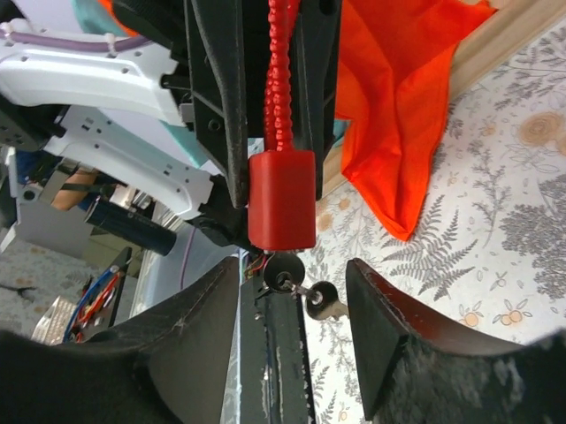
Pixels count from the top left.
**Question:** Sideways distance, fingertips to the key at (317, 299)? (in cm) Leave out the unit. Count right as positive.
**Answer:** 0.9

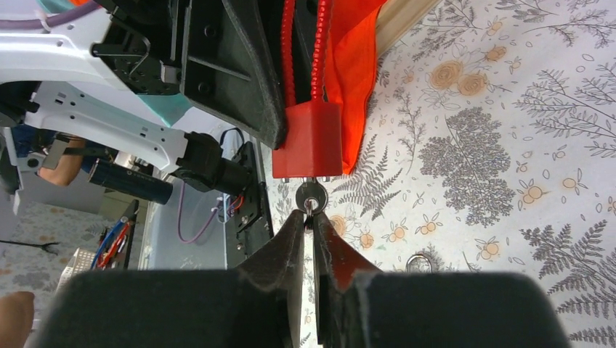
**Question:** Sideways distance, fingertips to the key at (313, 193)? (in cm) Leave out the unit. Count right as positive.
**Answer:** 0.2

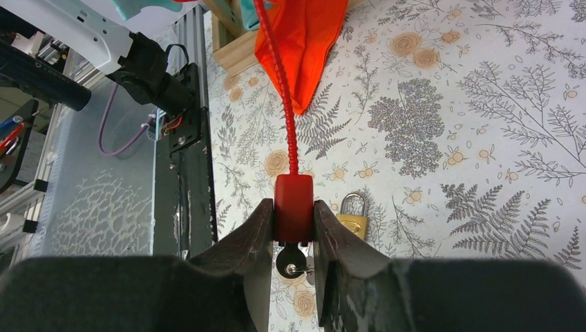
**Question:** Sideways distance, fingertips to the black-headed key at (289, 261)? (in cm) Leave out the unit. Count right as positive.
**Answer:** -0.2

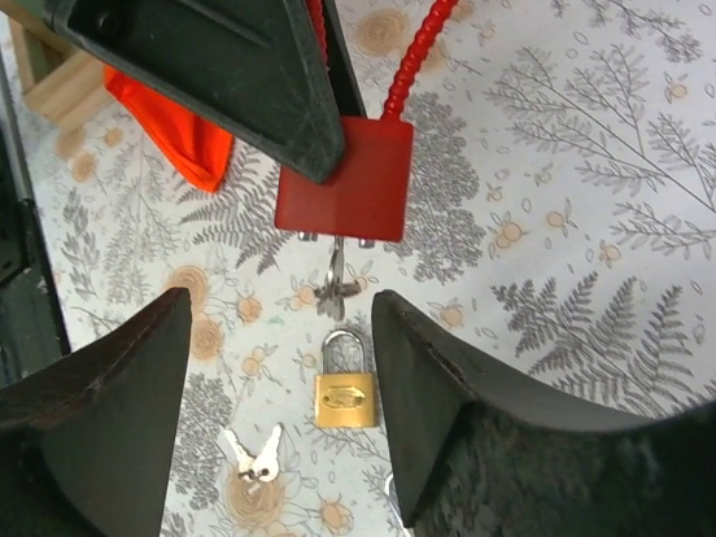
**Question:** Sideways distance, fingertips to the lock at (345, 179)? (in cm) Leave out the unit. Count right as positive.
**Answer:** 1.6

